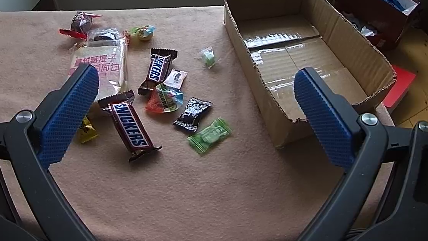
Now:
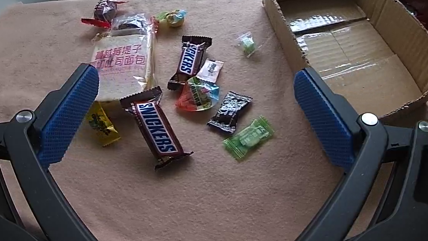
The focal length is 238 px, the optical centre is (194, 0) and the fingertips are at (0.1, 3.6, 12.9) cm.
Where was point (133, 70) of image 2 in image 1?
[108, 76]
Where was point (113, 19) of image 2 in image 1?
[89, 31]
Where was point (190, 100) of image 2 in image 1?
[158, 104]
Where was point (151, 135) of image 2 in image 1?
[125, 131]
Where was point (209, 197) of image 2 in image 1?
[177, 186]
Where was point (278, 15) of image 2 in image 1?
[235, 33]
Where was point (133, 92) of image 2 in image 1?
[108, 94]
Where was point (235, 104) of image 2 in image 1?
[197, 107]
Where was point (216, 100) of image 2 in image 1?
[181, 104]
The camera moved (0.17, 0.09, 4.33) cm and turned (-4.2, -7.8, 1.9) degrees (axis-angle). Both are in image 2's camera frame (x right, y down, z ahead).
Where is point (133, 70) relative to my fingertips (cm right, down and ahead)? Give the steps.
Match in image 1: (108, 76)
Lens distortion: too large to triangulate
Depth by eye ≈ 24.2 cm
Right of the camera ≈ -6.6 cm
Down from the camera ≈ 7.5 cm
Offset = (right, down, depth) − fingertips = (-6.6, 7.5, 24.2) − (0.1, 3.6, 12.9) = (-6.7, 3.9, 11.3) cm
Between the fingers? no
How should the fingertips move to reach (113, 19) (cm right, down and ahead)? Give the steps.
Match in image 1: (89, 31)
Lens distortion: too large to triangulate
Depth by eye ≈ 36.0 cm
Right of the camera ≈ -12.8 cm
Down from the camera ≈ 3.1 cm
Offset = (right, down, depth) − fingertips = (-12.8, 3.1, 36.0) − (0.1, 3.6, 12.9) = (-12.9, -0.5, 23.1) cm
Between the fingers? no
